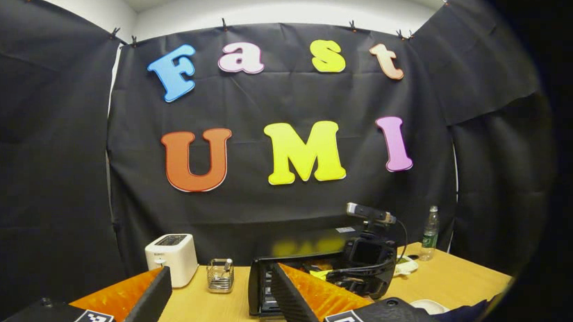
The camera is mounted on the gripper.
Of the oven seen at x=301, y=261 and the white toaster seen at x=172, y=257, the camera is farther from the white toaster.
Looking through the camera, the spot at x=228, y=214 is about 31 inches away.
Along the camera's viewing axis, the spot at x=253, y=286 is 15 inches out.
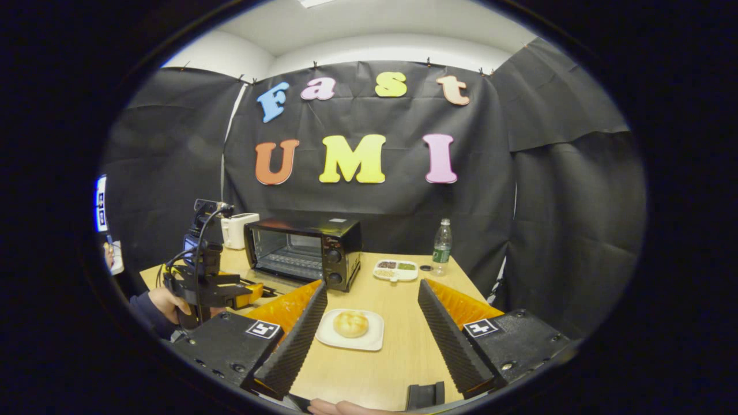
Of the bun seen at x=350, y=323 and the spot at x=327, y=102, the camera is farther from the spot at x=327, y=102.
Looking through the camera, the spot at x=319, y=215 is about 38 inches away.
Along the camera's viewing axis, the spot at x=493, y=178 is 32 inches out.
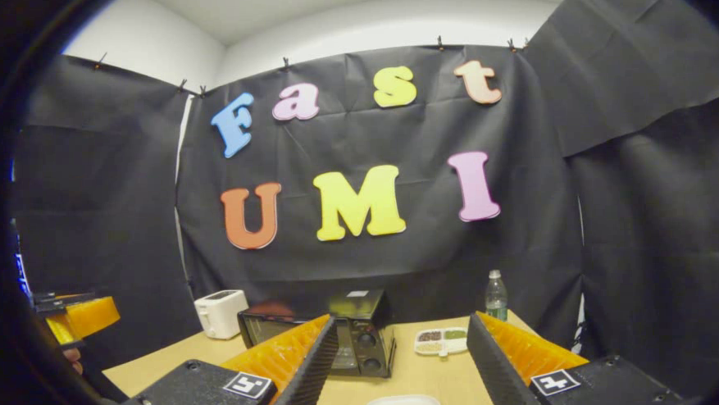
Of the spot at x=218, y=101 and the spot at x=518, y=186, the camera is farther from the spot at x=218, y=101.
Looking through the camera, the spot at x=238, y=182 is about 44 inches away.
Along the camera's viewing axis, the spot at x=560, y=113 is 32 inches out.
